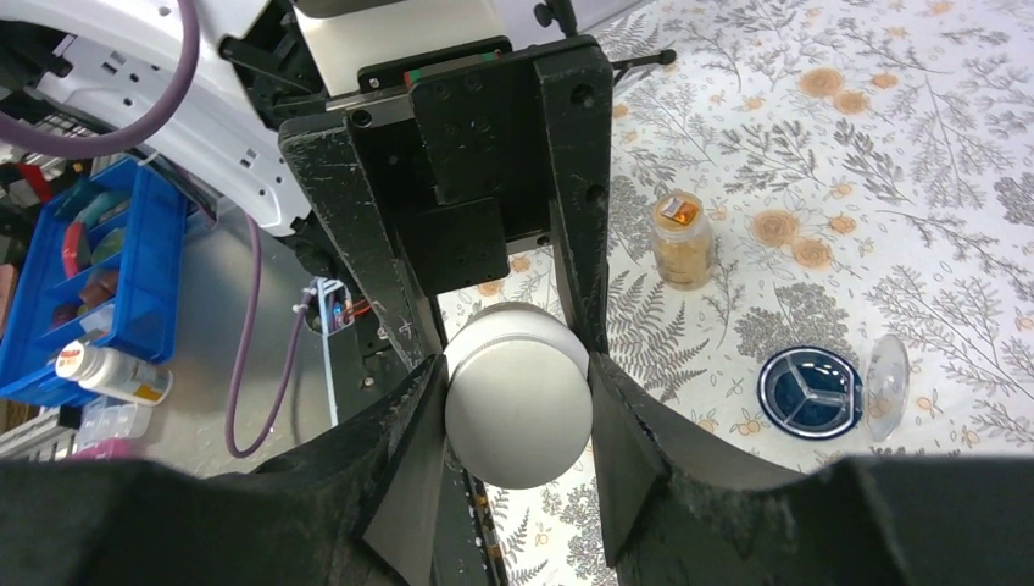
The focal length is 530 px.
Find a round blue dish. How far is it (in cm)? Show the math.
Location: (809, 381)
Edge pixels: (810, 347), (810, 438)
Span in pixels = 438 − 347 = 91 px
Real span ≈ 7.1 cm
Distance from the camera = focal length × real span / span in pixels = 530 × 7.1 / 91 = 41.4 cm
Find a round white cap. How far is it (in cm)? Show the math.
Location: (518, 402)
Edge pixels: (518, 336), (518, 488)
Span in pixels = 488 − 336 = 152 px
Real span ≈ 4.0 cm
Distance from the camera = focal length × real span / span in pixels = 530 × 4.0 / 152 = 13.9 cm
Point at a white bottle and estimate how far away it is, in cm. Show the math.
Location: (109, 372)
Edge pixels: (108, 394), (120, 352)
Span in pixels = √((120 − 108)² + (394 − 352)²) = 44 px
Real span ≈ 5.0 cm
Distance from the camera = focal length × real span / span in pixels = 530 × 5.0 / 44 = 60.2 cm
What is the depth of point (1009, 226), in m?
0.421
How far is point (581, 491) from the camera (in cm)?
44.2
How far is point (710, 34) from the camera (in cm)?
62.2
